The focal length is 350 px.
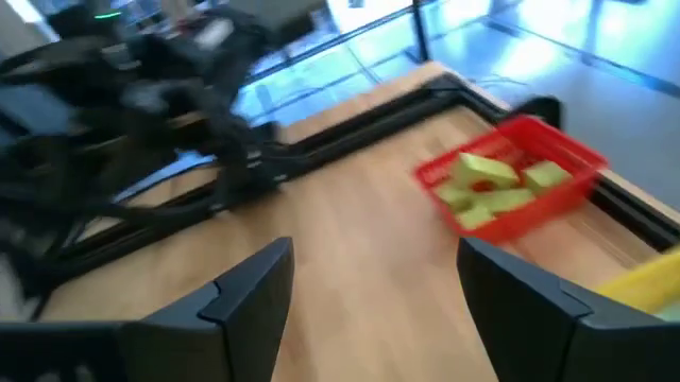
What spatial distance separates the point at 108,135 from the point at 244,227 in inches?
8.99

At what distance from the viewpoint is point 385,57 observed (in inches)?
109.33

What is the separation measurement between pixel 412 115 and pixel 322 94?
7.246 ft

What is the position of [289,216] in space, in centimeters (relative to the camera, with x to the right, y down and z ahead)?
(-8.0, 3.4, 48.1)

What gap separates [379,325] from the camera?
1.072 ft

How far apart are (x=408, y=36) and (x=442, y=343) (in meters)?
3.06

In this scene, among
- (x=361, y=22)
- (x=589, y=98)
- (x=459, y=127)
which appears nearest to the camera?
(x=459, y=127)

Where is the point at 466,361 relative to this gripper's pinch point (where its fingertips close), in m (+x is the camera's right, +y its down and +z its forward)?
(0.088, 0.120, 0.171)

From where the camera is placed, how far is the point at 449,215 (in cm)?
33.3

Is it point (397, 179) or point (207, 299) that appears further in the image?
point (397, 179)

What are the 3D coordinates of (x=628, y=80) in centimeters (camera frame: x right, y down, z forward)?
(147.2, -58.9, 178.0)

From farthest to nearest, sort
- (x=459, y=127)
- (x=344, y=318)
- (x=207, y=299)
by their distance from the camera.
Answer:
1. (x=459, y=127)
2. (x=344, y=318)
3. (x=207, y=299)

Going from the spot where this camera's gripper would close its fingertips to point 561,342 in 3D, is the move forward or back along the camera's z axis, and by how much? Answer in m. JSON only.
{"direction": "back", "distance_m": 0.048}

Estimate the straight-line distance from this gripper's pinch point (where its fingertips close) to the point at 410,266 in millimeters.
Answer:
266

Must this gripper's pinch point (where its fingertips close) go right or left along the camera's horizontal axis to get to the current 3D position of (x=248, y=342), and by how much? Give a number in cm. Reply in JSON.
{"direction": "left", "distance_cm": 3.0}

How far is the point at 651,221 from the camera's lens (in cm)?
29.8

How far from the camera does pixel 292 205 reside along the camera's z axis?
499 millimetres

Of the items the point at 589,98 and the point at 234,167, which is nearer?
the point at 234,167

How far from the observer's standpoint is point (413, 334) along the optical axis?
1.018 ft

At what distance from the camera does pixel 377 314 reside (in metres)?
0.34

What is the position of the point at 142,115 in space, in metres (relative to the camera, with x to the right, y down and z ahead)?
(-0.170, -0.064, 0.284)

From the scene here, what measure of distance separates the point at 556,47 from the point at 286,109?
191.2 centimetres

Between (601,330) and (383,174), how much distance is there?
1.415 ft

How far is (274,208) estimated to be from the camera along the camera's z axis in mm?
505

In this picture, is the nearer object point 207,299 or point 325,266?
point 207,299

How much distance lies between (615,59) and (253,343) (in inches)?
100.02

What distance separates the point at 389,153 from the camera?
0.51 meters
